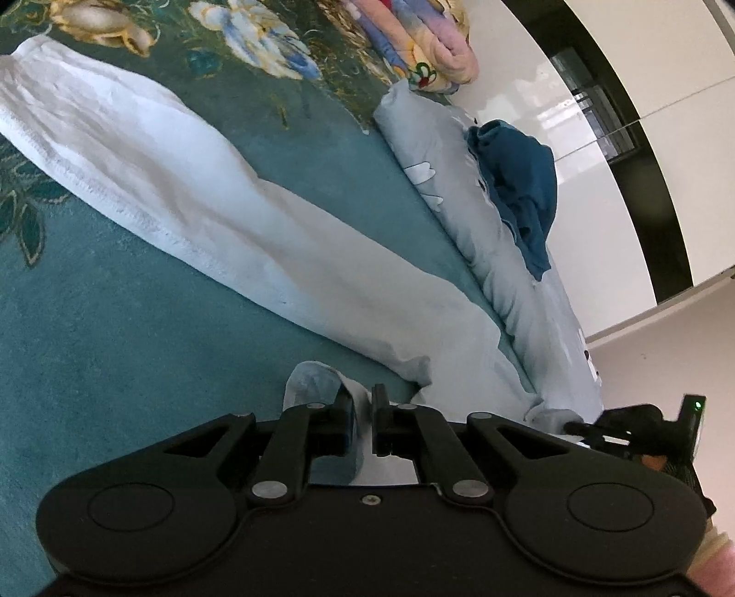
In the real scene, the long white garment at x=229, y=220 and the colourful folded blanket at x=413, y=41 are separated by eighty centimetres, point to point.
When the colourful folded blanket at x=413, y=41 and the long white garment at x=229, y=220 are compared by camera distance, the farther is the colourful folded blanket.
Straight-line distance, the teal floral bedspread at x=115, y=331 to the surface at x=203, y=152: ten centimetres.
